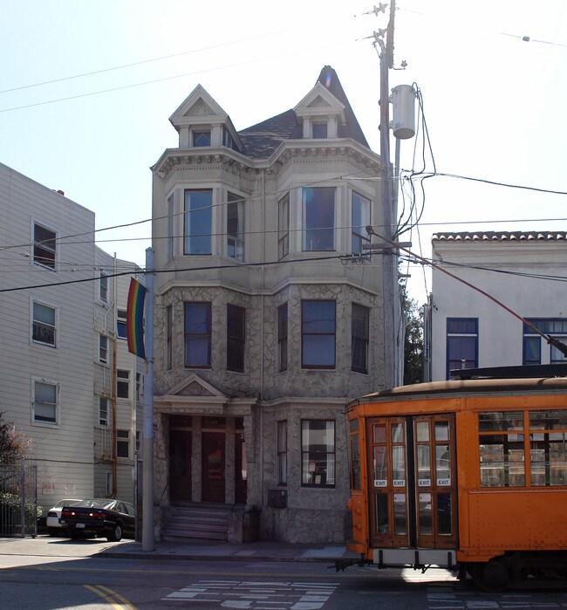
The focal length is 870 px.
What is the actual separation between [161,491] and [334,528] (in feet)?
17.1

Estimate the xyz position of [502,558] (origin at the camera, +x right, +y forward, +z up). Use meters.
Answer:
(3.30, 13.20, -3.84)

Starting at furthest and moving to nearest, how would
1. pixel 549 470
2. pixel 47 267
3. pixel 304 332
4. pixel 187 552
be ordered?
1. pixel 47 267
2. pixel 304 332
3. pixel 187 552
4. pixel 549 470

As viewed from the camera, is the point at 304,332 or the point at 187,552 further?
the point at 304,332

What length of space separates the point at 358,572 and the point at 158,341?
11.5 metres

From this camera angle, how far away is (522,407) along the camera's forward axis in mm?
13227

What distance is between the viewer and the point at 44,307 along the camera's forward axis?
31.3 meters

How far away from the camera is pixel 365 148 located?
24328 millimetres

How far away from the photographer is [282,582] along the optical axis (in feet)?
48.8

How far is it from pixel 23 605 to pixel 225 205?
14408mm

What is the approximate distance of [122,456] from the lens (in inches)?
1539

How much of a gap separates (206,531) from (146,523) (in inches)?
126

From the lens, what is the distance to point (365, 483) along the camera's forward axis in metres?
14.0

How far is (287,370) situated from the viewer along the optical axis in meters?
23.5

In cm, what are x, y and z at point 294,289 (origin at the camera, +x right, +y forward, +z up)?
(30, 2372, 43)

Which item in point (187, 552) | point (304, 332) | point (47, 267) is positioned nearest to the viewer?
point (187, 552)

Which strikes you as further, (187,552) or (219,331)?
(219,331)

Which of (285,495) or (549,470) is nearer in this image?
(549,470)

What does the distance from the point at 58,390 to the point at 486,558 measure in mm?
21962

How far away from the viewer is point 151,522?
2052 centimetres

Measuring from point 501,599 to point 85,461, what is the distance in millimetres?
23489

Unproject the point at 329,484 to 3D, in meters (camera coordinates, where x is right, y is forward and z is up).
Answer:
(1.19, 22.75, -4.69)

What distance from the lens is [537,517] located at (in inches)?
513
